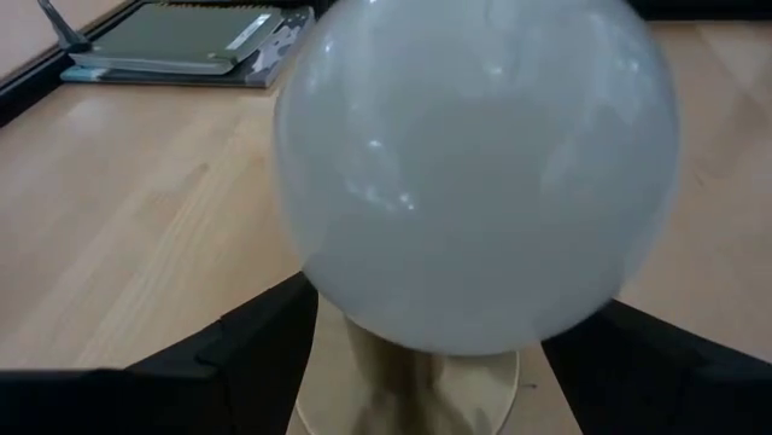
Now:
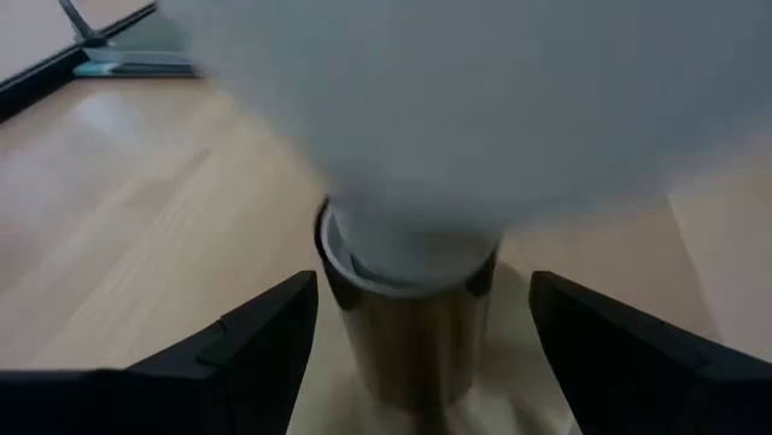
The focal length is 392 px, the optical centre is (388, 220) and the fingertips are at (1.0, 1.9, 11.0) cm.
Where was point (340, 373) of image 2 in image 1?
[342, 364]
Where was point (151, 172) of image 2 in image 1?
[154, 183]
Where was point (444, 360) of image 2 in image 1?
[420, 351]
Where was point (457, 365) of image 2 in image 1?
[432, 355]
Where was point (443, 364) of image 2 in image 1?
[418, 353]
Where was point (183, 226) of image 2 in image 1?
[193, 236]
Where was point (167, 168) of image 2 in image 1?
[168, 178]
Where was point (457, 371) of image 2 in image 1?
[432, 360]
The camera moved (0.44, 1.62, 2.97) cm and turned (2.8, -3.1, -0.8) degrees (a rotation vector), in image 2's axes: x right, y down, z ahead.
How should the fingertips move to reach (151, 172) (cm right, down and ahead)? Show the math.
In image 1: (154, 183)
Lens distortion: small
With the camera's turn undone = (154, 183) rotated by (-2.8, 3.1, 0.8) degrees = (183, 200)
Shift in x = 183 − 151 = 32 px
Pixels from centre = 183 − 388 = -205 px
Depth = (focal length × move right − pixels from centre × move ahead) / shift = (392 × 0.44 − (-205) × 2.97) / 32 = (172.48 − (-608.85)) / 32 = 781.33 / 32 = 24.4 cm
Right of the camera = (x − centre x) × depth / focal length = (151 − 388) × 24.4 / 392 = -14.8 cm
Down from the camera = (y − centre y) × depth / focal length = (172 − 220) × 24.4 / 392 = -3.0 cm
From the fingertips = (right, down, depth) − fingertips = (-14.8, -3.0, 24.4) − (1.0, 1.9, 11.0) = (-15.8, -4.9, 13.4) cm
Would closing now pinch that exact spot? no
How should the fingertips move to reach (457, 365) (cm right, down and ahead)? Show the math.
In image 1: (432, 355)
Lens distortion: small
With the camera's turn undone = (432, 355) rotated by (-2.8, 3.1, 0.8) degrees = (453, 379)
Shift in y = 379 − 365 = 14 px
Pixels from centre = 379 − 220 = 159 px
Depth = (focal length × move down − pixels from centre × move ahead) / shift = (392 × 1.62 − 159 × 2.97) / 14 = (635.04 − 472.23) / 14 = 162.81 / 14 = 11.6 cm
Right of the camera = (x − centre x) × depth / focal length = (457 − 388) × 11.6 / 392 = 2.0 cm
Down from the camera = (y − centre y) × depth / focal length = (365 − 220) × 11.6 / 392 = 4.3 cm
From the fingertips = (right, down, depth) − fingertips = (2.0, 4.3, 11.6) − (1.0, 1.9, 11.0) = (1.0, 2.4, 0.6) cm
Would closing now pinch that exact spot? no
